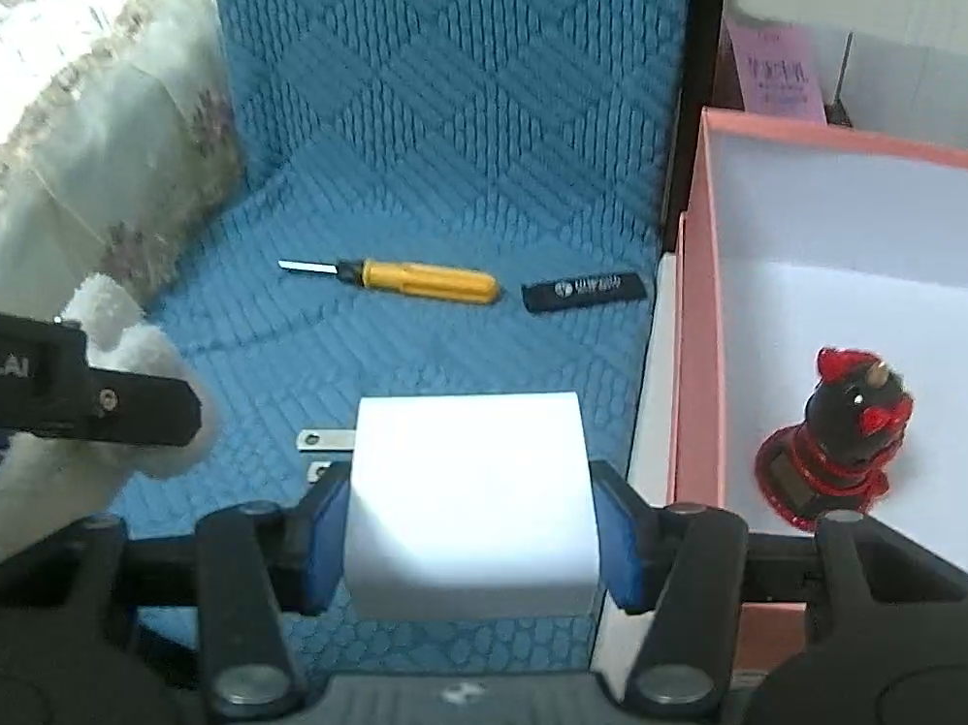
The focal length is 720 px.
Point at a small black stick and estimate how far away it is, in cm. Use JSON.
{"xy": [585, 292], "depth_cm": 48.7}
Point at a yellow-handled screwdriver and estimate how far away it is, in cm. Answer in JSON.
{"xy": [411, 279], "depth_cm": 49.8}
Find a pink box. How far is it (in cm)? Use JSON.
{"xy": [881, 160], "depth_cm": 42.8}
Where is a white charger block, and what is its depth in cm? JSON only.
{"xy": [469, 504], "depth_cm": 12.6}
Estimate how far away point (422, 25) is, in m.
0.492
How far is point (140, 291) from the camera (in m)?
0.503
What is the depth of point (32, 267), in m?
0.406
